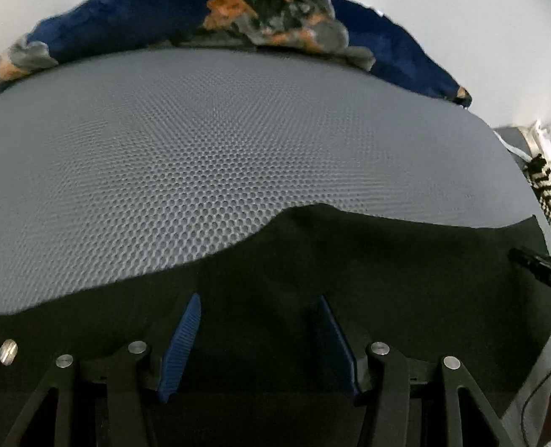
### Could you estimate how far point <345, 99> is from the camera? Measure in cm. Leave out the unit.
30.7

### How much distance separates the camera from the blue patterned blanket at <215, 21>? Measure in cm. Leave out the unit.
27.7

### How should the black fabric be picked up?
Pinch a raised fold or edge gently and lift it slowly so it doesn't slip or snag.

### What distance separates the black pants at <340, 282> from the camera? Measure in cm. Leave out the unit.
13.6

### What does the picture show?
A dark gripper is over a piece of black fabric lying on a grey woven surface, with a patterned navy cloth behind it.

